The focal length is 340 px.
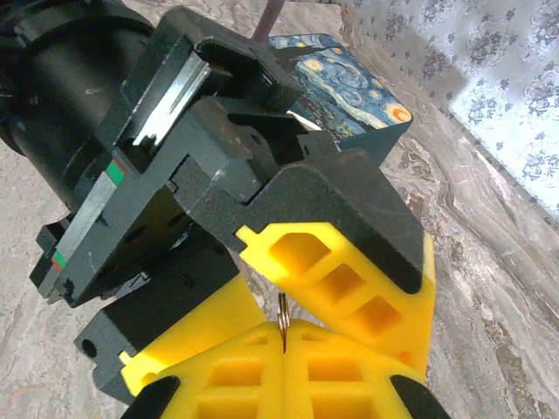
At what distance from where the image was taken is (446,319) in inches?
12.44

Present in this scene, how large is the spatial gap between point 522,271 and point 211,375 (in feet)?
1.335

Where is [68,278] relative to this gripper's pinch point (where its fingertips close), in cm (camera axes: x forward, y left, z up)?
(0.8, 6.5, 1.5)

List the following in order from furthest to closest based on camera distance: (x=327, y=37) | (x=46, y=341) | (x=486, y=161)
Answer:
(x=486, y=161), (x=327, y=37), (x=46, y=341)

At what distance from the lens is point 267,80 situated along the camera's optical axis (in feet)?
0.301

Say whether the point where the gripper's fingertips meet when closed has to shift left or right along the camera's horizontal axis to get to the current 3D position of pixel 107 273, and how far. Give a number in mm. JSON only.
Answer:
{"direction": "left", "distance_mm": 53}

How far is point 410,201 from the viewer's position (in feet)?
1.302

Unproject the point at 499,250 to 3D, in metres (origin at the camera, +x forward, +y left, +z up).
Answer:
(0.377, -0.243, -0.047)

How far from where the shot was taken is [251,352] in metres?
0.074

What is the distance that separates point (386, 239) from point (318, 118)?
0.897ft

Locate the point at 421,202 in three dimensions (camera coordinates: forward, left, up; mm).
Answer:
(400, -165, 8)

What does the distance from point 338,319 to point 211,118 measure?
51 mm

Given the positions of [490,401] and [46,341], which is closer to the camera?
[46,341]

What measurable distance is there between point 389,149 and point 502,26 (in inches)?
9.16

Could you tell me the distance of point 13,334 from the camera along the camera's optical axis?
0.741 feet

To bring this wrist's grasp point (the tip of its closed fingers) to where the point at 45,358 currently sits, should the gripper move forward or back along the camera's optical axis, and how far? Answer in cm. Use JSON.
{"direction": "forward", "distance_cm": 12.9}

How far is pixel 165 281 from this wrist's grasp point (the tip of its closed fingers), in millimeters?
50

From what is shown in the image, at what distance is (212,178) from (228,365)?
0.039m

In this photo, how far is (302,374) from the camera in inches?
2.54

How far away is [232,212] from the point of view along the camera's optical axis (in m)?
0.072

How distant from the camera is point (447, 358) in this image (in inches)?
11.59

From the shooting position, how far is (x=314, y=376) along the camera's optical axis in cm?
7.2

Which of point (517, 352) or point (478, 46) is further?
point (478, 46)

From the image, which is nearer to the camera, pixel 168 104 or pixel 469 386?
pixel 168 104

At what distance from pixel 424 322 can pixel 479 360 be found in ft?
0.961

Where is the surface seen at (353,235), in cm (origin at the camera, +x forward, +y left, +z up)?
(6.8, -1.4, -0.5)

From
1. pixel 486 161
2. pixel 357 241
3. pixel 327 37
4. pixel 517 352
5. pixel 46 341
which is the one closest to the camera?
pixel 357 241
